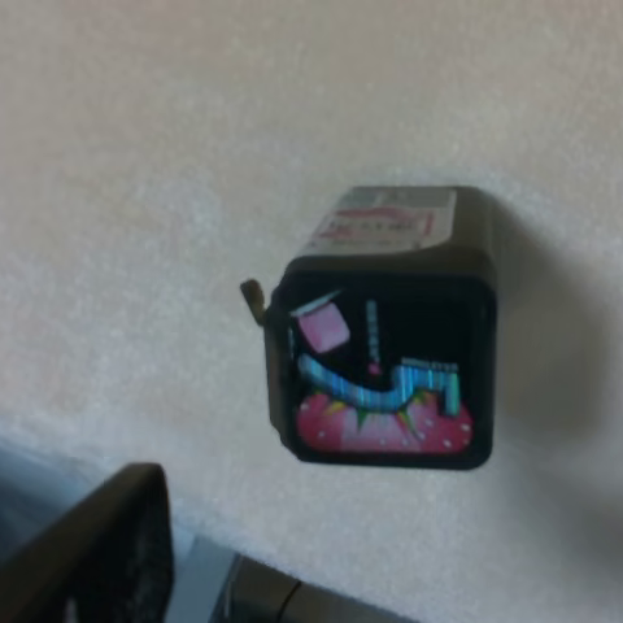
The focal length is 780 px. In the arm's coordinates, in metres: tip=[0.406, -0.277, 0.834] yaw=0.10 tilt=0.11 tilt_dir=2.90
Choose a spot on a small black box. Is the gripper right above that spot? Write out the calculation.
Small black box: pixel (380, 378)
Spot straight below the gripper: (433, 421)
Offset right in the image ~ -0.010 m
Offset up in the image ~ 0.009 m
Image right, in the arm's axes = (cos(yaw), sin(yaw)) = (cos(0.10), sin(0.10)) = (0.995, 0.100)
Image up, in the arm's axes = (-sin(yaw), cos(yaw)) = (-0.100, 0.995)
Move = offset right * image right + offset up * image up = -0.010 * (0.995, 0.100) + 0.009 * (-0.100, 0.995) = (-0.011, 0.008) m
New position = tip + move = (0.406, -0.277) + (-0.011, 0.008) = (0.395, -0.269) m
Distance to move = sqrt((-0.011)**2 + 0.008**2) = 0.014 m
Lined up (within 0.02 m)? 0.014 < 0.02, so yes
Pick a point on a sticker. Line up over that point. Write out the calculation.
Sticker: pixel (375, 221)
Spot straight below the gripper: (433, 421)
Offset right in the image ~ -0.015 m
Offset up in the image ~ 0.030 m
Image right, in the arm's axes = (cos(yaw), sin(yaw)) = (cos(0.10), sin(0.10)) = (0.995, 0.100)
Image up, in the arm's axes = (-sin(yaw), cos(yaw)) = (-0.100, 0.995)
Move = offset right * image right + offset up * image up = -0.015 * (0.995, 0.100) + 0.030 * (-0.100, 0.995) = (-0.018, 0.028) m
New position = tip + move = (0.406, -0.277) + (-0.018, 0.028) = (0.388, -0.249) m
Distance to move = sqrt((-0.018)**2 + 0.028**2) = 0.033 m
Lined up before the move (within 0.02 m)? 0.033 >= 0.02, so no
